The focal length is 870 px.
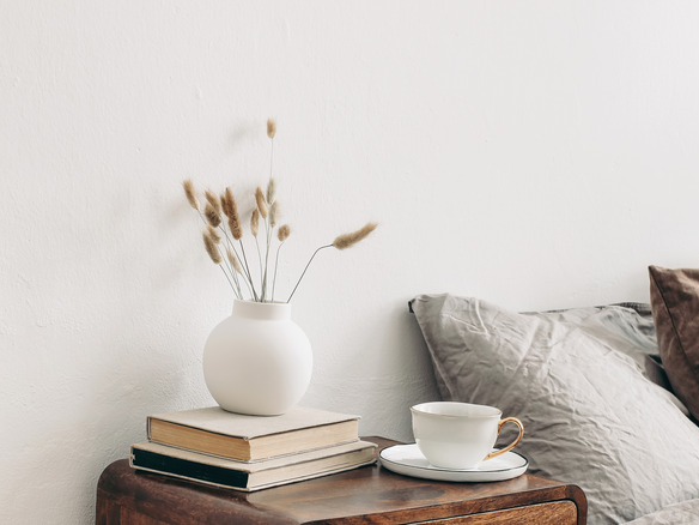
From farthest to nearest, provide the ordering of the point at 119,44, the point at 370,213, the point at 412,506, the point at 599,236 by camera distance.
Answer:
the point at 599,236 → the point at 370,213 → the point at 119,44 → the point at 412,506

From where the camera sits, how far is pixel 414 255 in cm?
146

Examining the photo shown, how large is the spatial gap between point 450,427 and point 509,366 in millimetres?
316

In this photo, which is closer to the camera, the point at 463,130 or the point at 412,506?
the point at 412,506

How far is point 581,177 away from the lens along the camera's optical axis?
5.66 feet

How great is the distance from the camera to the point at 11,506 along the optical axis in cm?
105

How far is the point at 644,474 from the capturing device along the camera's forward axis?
1229 mm

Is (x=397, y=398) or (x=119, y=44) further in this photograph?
(x=397, y=398)

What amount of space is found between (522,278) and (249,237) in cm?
60

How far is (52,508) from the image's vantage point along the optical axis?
3.56ft

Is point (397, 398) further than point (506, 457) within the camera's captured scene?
Yes

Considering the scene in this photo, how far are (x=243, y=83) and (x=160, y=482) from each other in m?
0.57

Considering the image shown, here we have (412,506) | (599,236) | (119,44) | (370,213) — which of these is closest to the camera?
(412,506)

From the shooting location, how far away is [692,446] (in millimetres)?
1317

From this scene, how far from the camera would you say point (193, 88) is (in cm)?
119

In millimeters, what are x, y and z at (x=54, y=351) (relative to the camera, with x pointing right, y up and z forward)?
(-367, -111, 1080)

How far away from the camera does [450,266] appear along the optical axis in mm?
1513

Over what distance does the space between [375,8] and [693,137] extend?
0.92 meters

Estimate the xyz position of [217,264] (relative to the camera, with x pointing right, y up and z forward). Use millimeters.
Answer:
(-183, -2, 1203)

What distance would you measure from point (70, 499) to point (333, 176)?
597mm

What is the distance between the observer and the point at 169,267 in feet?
3.86

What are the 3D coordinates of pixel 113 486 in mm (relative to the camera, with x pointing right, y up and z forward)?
(-285, -269, 1046)

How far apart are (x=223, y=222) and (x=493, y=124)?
584 mm
